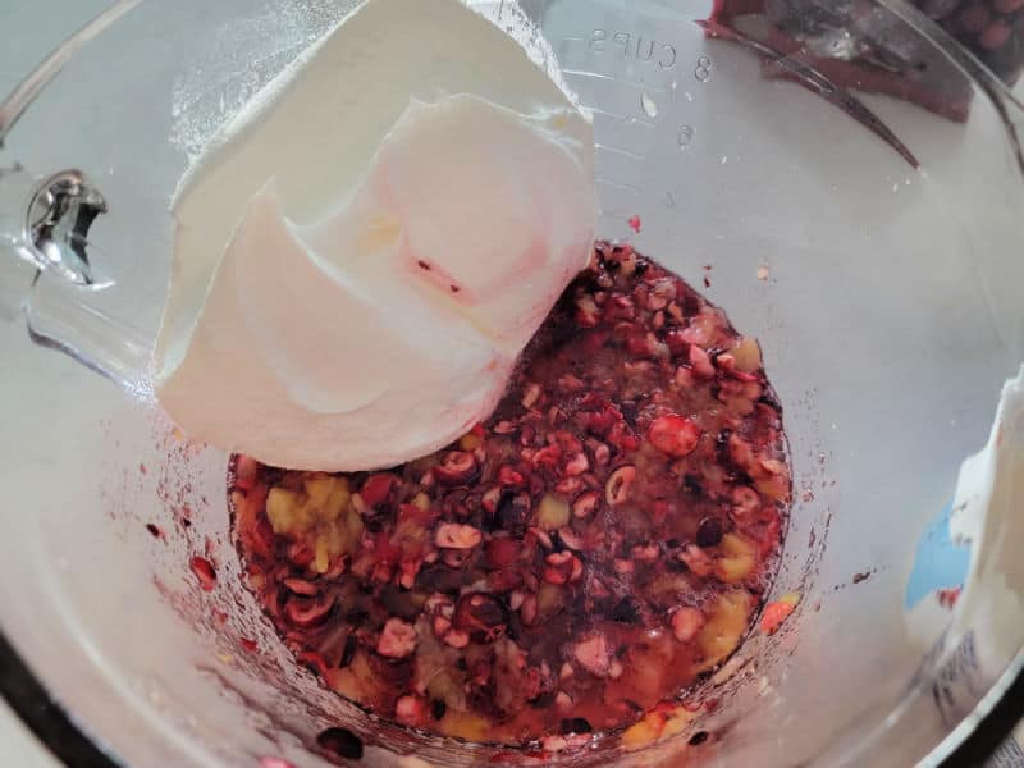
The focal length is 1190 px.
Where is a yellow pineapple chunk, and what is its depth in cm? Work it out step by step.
Location: (723, 627)
Edge pixels: (702, 671), (743, 590)
Span in pixels = √((743 − 702)² + (671 − 590)²) = 91 px
Actual span ≈ 2.1 cm
Distance from the camera = focal length × actual span / span in pixels = 1190 × 2.1 / 91 = 27.5 cm
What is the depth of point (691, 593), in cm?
27.9
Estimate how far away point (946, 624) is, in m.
0.231
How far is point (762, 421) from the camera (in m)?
0.302
